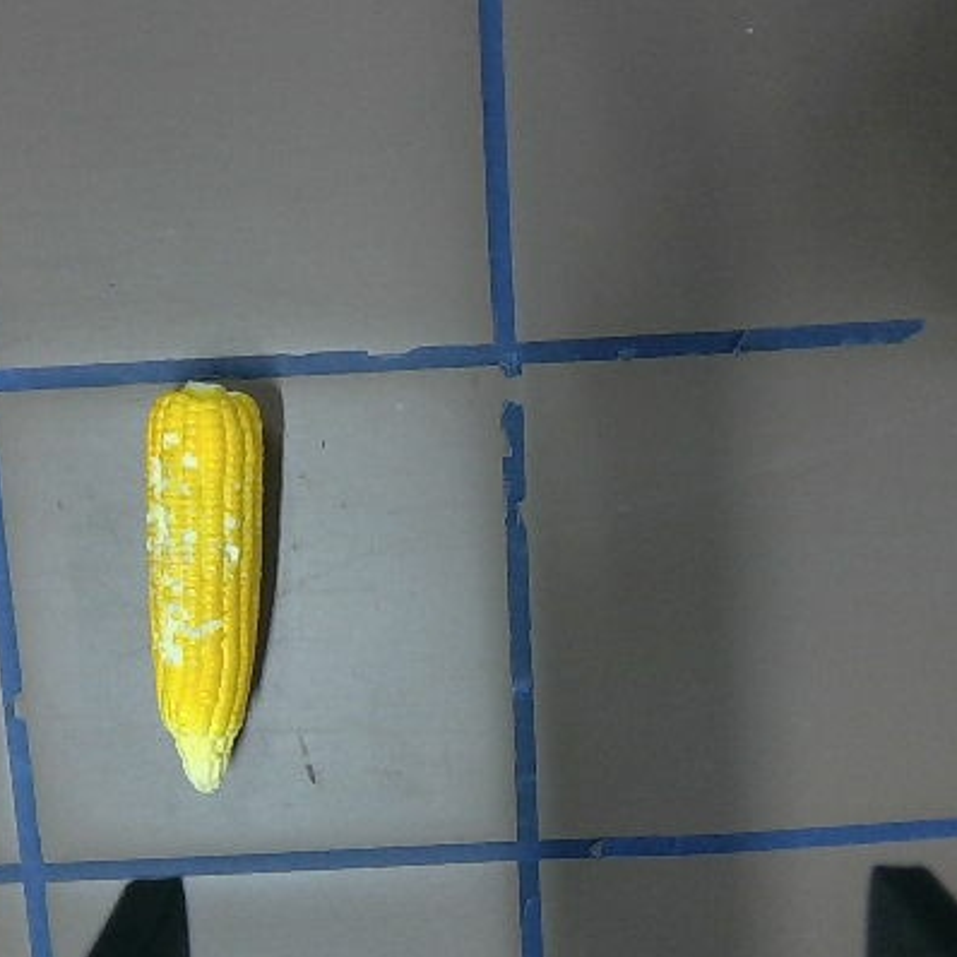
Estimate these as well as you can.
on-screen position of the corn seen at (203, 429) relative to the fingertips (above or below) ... above
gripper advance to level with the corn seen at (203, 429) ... 304 millimetres
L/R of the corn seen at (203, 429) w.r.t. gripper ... left
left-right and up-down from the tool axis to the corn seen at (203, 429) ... left: 109 millimetres, up: 52 millimetres
